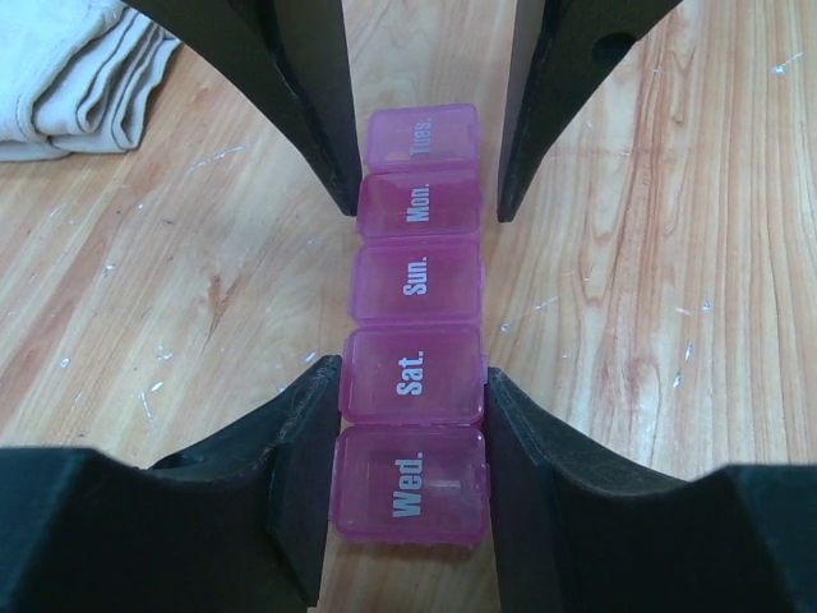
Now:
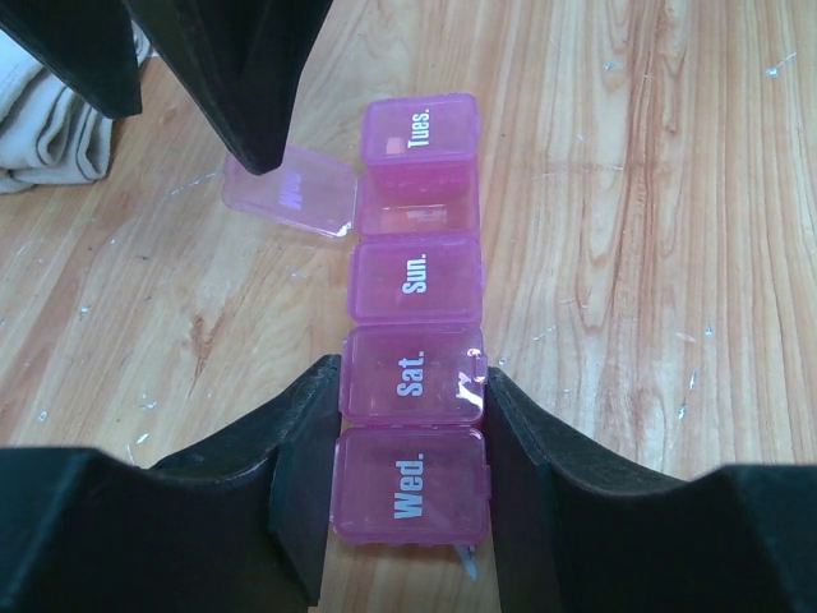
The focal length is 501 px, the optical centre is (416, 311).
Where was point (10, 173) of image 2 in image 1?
[50, 139]
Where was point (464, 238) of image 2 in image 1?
moved
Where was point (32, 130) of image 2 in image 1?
[73, 99]
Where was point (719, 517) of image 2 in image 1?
on the gripper
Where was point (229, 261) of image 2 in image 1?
[248, 227]
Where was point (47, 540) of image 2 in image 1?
on the gripper
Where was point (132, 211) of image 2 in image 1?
[160, 179]
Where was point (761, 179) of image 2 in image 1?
[763, 168]
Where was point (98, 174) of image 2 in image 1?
[131, 144]
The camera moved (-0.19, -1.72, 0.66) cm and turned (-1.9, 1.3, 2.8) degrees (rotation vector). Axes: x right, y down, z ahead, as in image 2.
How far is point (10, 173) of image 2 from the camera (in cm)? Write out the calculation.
Same point in image 1: (50, 139)
Lens distortion: small
With the camera's turn undone = (50, 139) rotated by (1.9, -1.3, -2.8) degrees = (19, 136)
Parallax in y = 136 − 173 = -37 px
Pixels from centre = 136 − 311 = -175 px
Depth = (focal length × move down − pixels from centre × move ahead) / parallax = (501 × (-1.72) − (-175) × 0.66) / (-37) = (-861.72 − (-115.5)) / (-37) = -746.22 / (-37) = 20.2 cm
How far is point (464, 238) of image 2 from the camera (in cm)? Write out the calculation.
Same point in image 1: it moved, so can't triangulate
Estimated depth ≈ 14.9 cm
